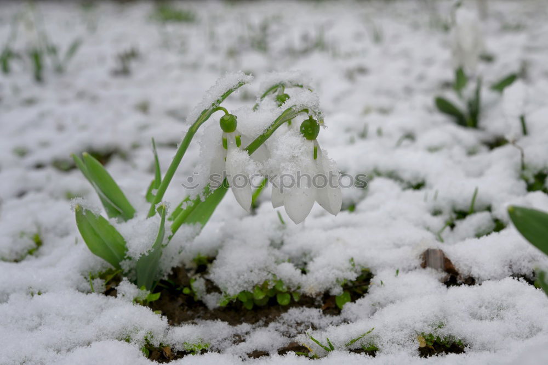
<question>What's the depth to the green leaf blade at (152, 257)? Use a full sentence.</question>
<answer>Measured from the camera, the green leaf blade at (152, 257) is 23 centimeters away.</answer>
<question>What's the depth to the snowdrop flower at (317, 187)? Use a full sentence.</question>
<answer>Measured from the camera, the snowdrop flower at (317, 187) is 20 centimeters away.</answer>
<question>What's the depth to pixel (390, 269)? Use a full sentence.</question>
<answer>Measured from the camera, pixel (390, 269) is 24 centimeters away.</answer>
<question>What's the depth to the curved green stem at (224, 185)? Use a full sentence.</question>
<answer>Measured from the camera, the curved green stem at (224, 185) is 22 centimeters away.</answer>
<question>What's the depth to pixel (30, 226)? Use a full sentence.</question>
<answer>Measured from the camera, pixel (30, 226) is 28 centimeters away.</answer>
